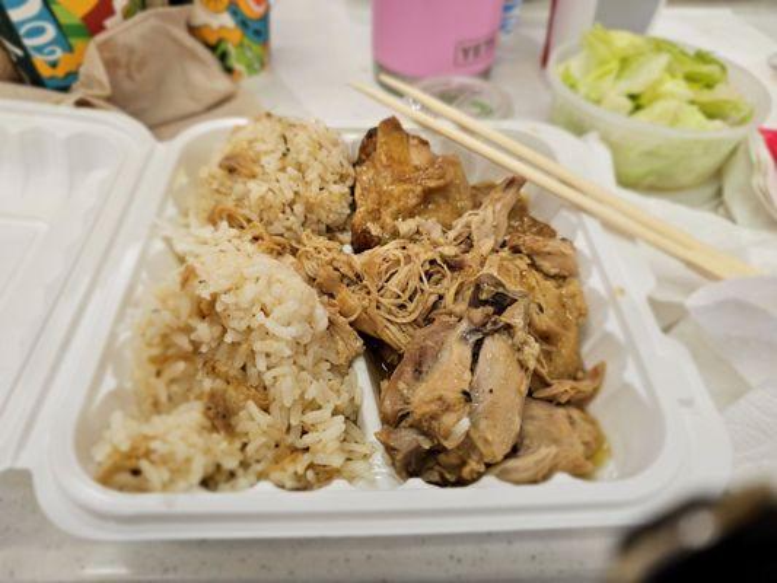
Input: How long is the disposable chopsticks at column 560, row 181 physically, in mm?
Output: 201 millimeters
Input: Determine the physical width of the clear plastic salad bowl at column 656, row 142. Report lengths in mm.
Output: 102 millimeters
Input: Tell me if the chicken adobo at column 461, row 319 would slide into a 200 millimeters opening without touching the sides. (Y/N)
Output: Y
